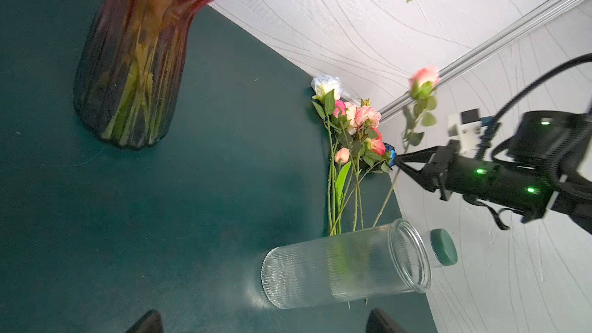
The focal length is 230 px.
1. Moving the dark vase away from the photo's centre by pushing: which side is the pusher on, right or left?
right
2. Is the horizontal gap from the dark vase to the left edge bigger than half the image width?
no
